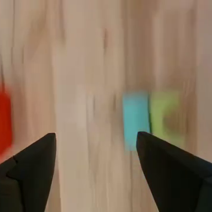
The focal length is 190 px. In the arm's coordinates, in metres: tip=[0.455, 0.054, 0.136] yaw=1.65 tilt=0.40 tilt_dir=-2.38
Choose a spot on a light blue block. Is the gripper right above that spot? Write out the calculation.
Light blue block: at (135, 119)
Spot straight below the gripper: (115, 119)
Gap right in the picture: about 0.024 m
Gap up in the picture: about 0.001 m
Picture right, in the arm's axes = (cos(yaw), sin(yaw)) = (cos(1.65), sin(1.65)) = (-0.079, 0.997)
Picture up, in the arm's axes = (-sin(yaw), cos(yaw)) = (-0.997, -0.079)
Move = gap right * picture right + gap up * picture up = 0.024 * (-0.079, 0.997) + 0.001 * (-0.997, -0.079) = (-0.003, 0.024) m
Goal = tip + move = (0.455, 0.054) + (-0.003, 0.024) = (0.452, 0.078) m
Distance to move = sqrt((-0.003)^2 + 0.024^2) = 0.024 m
Lined up (within 0.02 m)? 0.024 >= 0.02, so no
